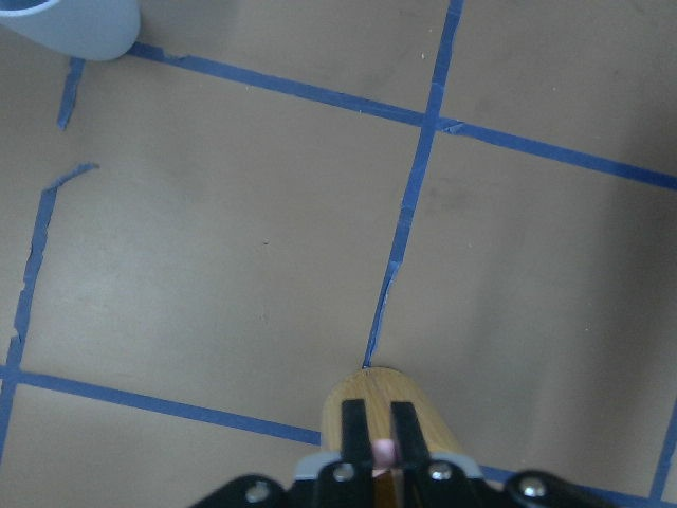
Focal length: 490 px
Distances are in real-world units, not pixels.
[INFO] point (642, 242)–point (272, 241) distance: 0.269 metres
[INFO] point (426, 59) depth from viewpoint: 0.343 metres
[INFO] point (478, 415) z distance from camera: 0.362 metres
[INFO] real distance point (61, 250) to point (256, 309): 0.140 metres
